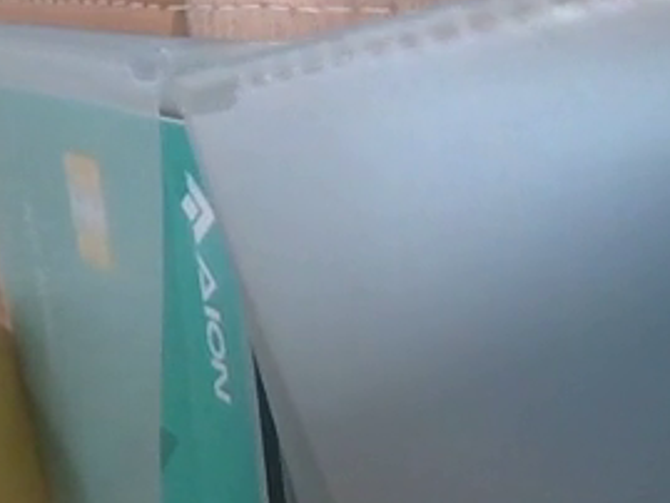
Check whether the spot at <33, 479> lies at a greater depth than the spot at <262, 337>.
Yes.
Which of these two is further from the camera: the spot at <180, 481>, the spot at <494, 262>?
spot at <180, 481>
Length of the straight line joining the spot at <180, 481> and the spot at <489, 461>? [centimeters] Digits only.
3.8
